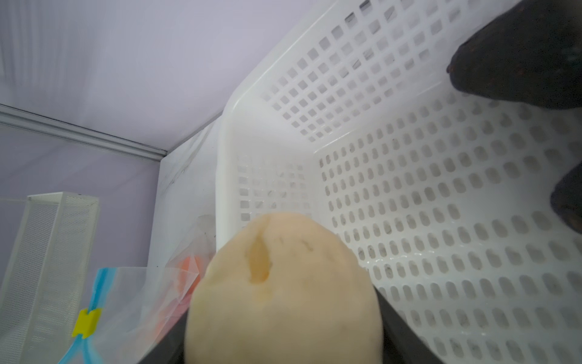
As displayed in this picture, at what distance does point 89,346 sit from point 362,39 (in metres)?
0.268

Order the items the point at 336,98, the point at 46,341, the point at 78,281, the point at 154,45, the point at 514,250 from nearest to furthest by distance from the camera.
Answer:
the point at 514,250
the point at 336,98
the point at 154,45
the point at 46,341
the point at 78,281

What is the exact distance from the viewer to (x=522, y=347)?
0.394 ft

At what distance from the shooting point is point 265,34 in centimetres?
29.1

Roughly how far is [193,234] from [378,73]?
0.404 meters

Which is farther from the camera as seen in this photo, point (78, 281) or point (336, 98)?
point (78, 281)

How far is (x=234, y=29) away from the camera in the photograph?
28.5 cm

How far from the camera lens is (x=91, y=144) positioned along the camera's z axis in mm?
537

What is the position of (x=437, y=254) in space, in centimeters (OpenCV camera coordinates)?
(11.3, 5.5, 15.3)

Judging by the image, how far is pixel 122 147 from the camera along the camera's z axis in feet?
1.899

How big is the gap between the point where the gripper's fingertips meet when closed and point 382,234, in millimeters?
120

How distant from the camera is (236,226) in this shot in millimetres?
163

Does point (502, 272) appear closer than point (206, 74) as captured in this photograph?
Yes

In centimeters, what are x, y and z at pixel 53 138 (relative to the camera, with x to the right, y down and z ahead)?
(-57.0, -8.6, 49.5)

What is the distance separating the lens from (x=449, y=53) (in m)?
0.155

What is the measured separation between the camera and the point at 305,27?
0.144 meters

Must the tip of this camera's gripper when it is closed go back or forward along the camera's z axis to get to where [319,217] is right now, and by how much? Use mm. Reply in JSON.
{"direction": "forward", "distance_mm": 124}

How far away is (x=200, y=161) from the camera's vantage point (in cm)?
44.6

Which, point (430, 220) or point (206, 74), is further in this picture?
point (206, 74)

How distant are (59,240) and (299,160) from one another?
0.459 m

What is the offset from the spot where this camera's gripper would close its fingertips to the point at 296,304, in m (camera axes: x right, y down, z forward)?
(0.004, -0.016, -0.036)

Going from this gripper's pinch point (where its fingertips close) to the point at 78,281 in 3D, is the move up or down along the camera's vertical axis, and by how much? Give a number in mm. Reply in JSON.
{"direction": "down", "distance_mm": 138}

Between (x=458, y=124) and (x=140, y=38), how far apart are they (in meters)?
0.404

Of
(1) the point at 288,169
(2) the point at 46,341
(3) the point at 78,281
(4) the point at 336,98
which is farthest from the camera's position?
(3) the point at 78,281

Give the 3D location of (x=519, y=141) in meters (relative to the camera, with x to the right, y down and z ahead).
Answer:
(0.155, -0.021, 0.136)

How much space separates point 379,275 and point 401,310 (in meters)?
0.026

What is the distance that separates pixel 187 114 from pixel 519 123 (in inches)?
20.62
